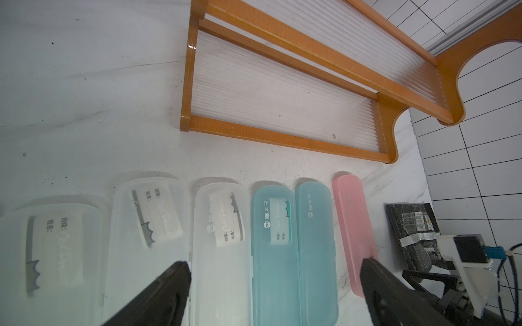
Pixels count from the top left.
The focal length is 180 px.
Q: Were the photo reflected across its horizontal midline, where would the tabletop pink case located at (347, 185) end up, right or left?
A: right
Q: Would turning the camera to the right make the white label located at (158, 218) drift toward the edge of the frame?
A: yes
